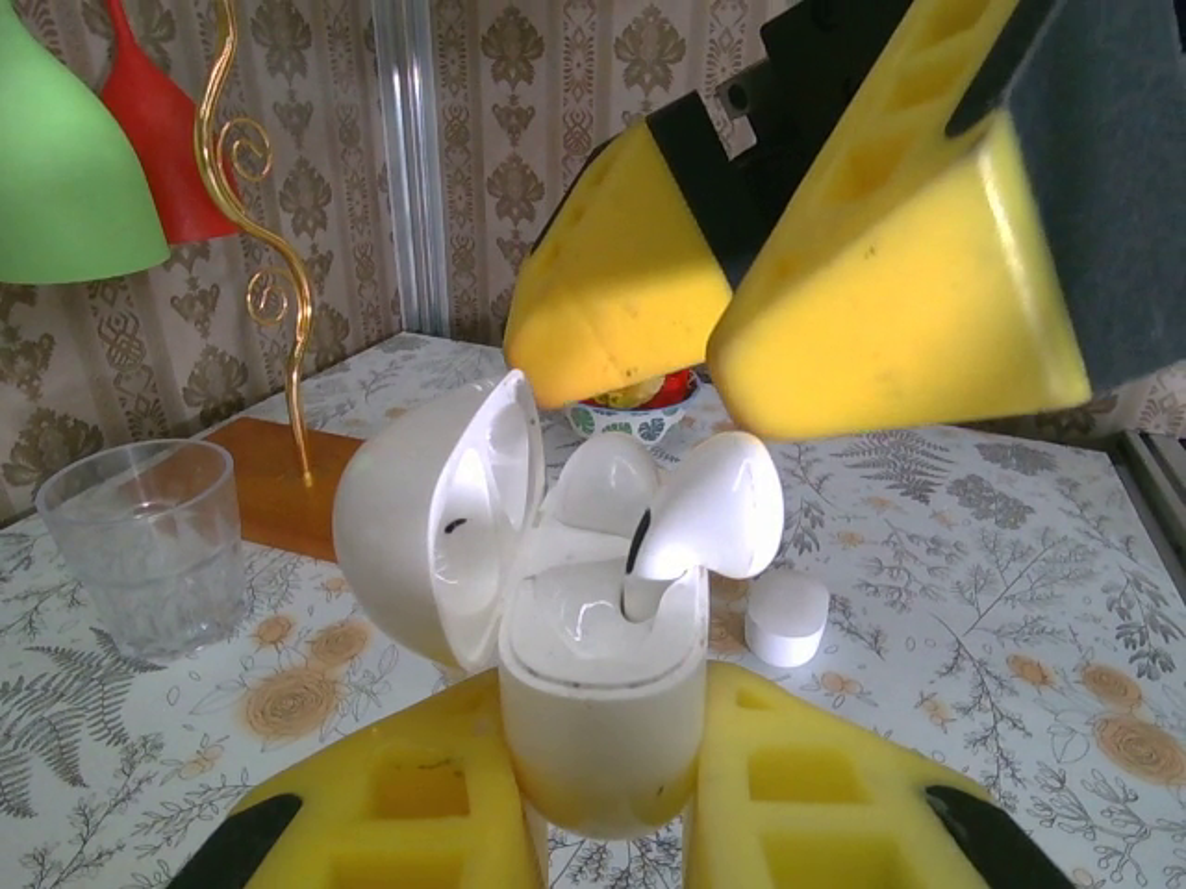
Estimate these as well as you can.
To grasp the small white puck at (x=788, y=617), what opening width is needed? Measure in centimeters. Around 4.0 cm, I'd say.
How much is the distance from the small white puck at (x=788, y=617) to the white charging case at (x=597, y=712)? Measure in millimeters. Just about 327 mm.
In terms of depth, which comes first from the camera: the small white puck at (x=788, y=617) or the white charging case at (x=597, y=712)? The white charging case, I think.
